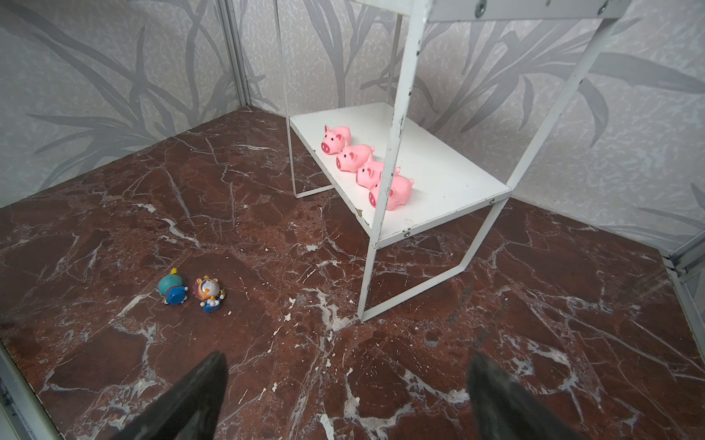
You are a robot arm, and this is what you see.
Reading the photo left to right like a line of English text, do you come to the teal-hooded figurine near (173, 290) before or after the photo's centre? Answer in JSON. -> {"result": "before"}
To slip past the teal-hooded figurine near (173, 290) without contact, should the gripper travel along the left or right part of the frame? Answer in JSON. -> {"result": "right"}
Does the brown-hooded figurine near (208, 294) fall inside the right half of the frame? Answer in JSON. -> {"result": "no"}
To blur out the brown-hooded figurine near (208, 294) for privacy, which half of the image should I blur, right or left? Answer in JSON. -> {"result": "left"}
